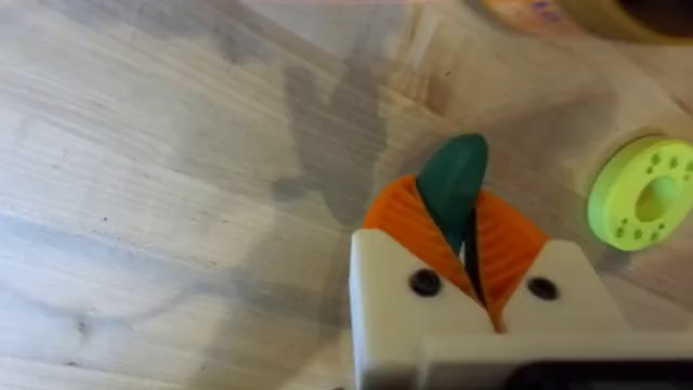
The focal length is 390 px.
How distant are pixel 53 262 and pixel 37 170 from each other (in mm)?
51

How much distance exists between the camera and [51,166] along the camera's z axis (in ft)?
0.665

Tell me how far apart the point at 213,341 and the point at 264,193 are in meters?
0.102

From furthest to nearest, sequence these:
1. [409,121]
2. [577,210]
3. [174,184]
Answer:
1. [577,210]
2. [409,121]
3. [174,184]

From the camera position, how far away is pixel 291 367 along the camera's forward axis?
0.885 ft

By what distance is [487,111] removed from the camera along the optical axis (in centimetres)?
25.8

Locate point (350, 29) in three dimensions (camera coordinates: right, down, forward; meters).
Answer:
(0.004, -0.095, 0.223)

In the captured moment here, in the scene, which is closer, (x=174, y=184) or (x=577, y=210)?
(x=174, y=184)

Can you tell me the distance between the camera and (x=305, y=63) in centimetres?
22.1

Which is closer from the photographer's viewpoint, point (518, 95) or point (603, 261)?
point (518, 95)

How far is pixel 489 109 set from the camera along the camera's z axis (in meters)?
0.258

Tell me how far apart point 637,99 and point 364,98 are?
0.206 meters

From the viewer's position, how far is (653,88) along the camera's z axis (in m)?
0.286

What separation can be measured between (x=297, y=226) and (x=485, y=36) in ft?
0.544

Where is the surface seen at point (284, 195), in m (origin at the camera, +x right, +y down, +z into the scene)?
(-0.036, -0.002, 0.238)

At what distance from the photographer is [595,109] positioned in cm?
27.8

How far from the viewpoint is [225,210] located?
231 mm
